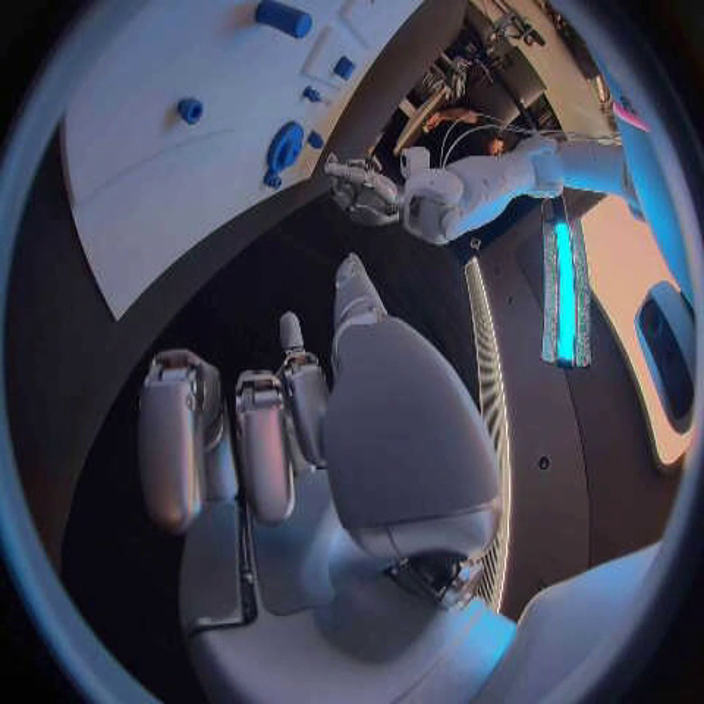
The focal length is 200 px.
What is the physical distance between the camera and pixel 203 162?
0.380ft

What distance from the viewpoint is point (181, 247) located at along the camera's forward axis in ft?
0.525

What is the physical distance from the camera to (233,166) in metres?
0.156

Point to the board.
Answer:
(163, 132)

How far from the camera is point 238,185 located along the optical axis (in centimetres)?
18.6

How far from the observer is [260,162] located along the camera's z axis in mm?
190

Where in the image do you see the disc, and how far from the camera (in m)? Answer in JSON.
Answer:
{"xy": [285, 147], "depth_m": 0.192}

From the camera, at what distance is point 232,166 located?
154 mm

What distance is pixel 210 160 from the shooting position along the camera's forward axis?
12.2 cm

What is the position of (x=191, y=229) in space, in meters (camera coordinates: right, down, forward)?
(-0.168, -0.106, 0.160)

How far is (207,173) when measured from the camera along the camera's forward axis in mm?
131
